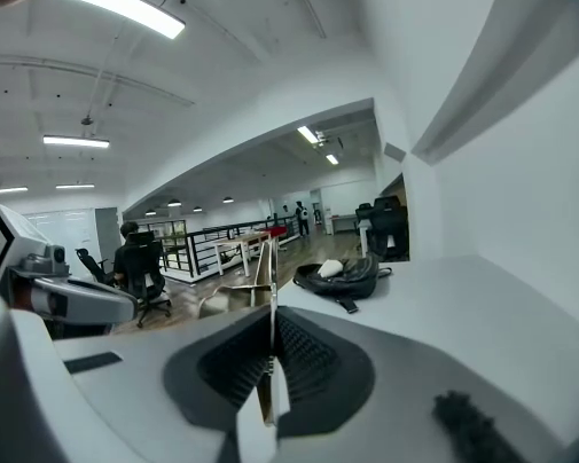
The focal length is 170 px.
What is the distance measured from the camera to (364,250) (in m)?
2.91

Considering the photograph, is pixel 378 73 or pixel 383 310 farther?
pixel 378 73

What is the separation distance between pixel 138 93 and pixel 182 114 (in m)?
0.95

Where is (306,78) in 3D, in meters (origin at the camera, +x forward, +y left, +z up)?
(1.603, -0.231, 1.794)

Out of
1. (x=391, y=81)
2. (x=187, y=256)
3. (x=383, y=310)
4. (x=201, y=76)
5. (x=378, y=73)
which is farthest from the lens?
(x=187, y=256)

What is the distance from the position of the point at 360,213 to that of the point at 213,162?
3.54m

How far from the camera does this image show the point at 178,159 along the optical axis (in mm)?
2836

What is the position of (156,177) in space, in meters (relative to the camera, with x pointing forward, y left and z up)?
(3.323, 3.161, 1.272)

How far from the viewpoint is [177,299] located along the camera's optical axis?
2360 mm

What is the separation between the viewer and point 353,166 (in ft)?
17.23

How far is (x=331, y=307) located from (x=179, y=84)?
3529 mm

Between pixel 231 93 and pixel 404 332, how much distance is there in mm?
3141

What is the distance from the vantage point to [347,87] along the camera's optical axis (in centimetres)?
145.1

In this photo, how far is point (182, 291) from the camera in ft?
8.79

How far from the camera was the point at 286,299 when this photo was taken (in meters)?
0.69

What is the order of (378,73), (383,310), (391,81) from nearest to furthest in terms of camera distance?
(383,310)
(391,81)
(378,73)

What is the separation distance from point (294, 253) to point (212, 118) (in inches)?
145.74

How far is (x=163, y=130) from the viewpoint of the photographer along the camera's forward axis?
2951mm

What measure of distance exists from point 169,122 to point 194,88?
121.6cm

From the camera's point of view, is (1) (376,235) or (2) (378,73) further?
(1) (376,235)

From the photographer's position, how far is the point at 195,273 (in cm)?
326.3

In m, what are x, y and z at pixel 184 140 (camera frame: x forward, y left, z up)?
(2.686, 2.000, 1.729)

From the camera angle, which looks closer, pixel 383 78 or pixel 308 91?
pixel 383 78
